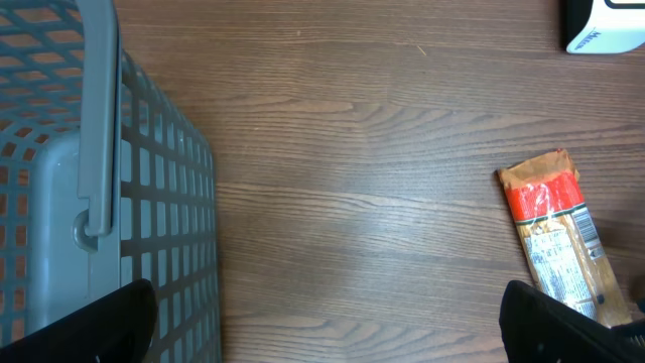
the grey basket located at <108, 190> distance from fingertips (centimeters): 13.3
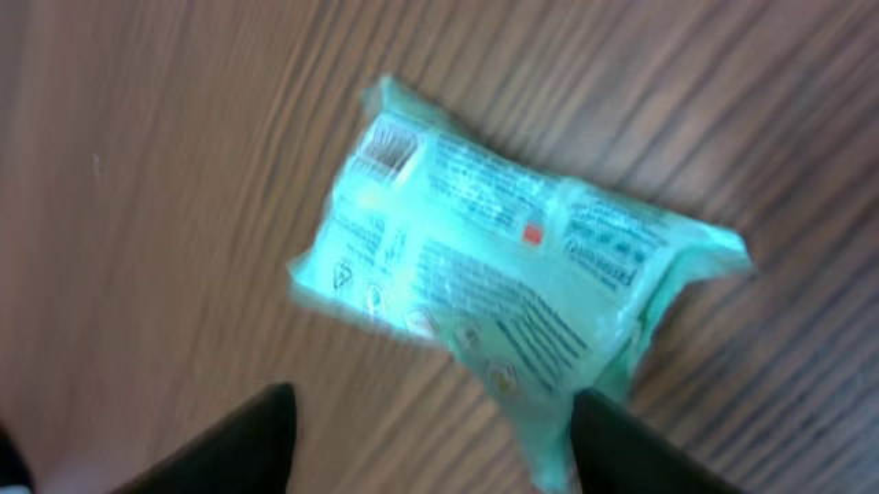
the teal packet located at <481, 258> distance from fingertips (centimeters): 5.1
